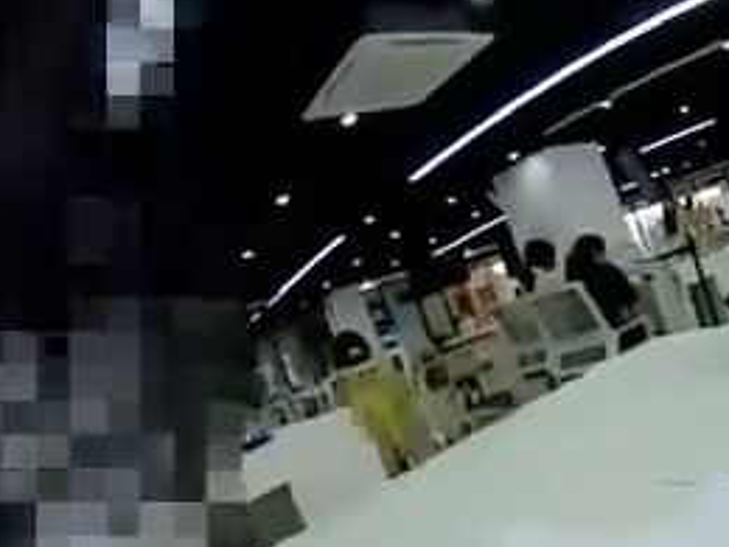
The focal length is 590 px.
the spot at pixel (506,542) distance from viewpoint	39.7 cm
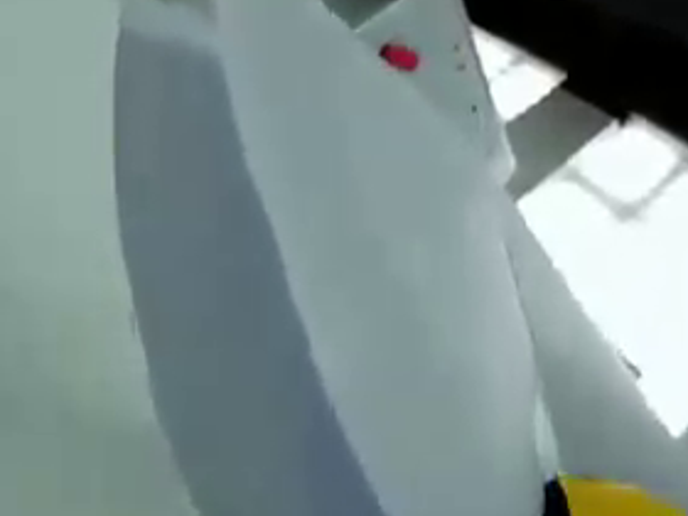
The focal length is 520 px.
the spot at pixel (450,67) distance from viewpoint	137.4 cm
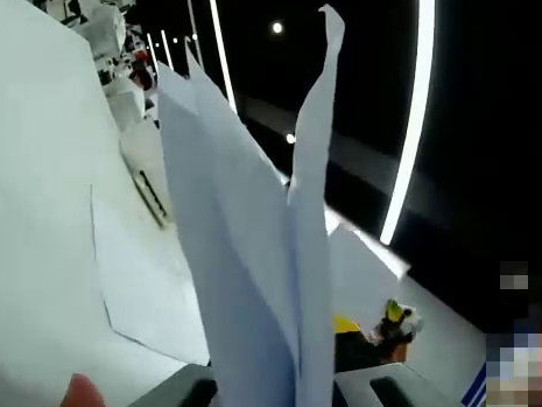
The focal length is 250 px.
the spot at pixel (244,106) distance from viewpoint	415.4 cm
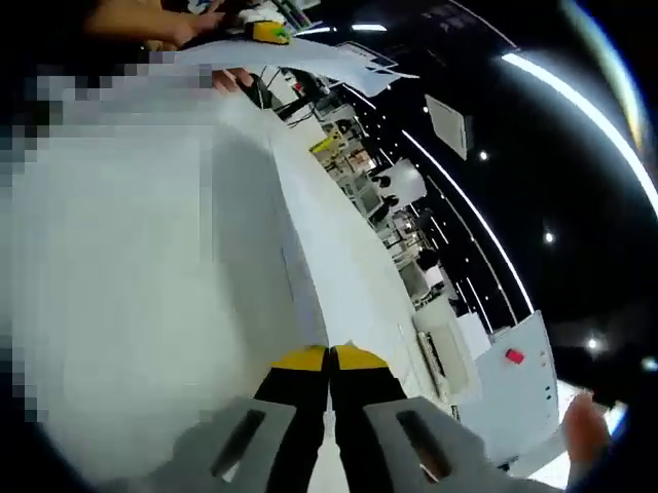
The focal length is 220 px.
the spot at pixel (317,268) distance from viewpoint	23.0 cm
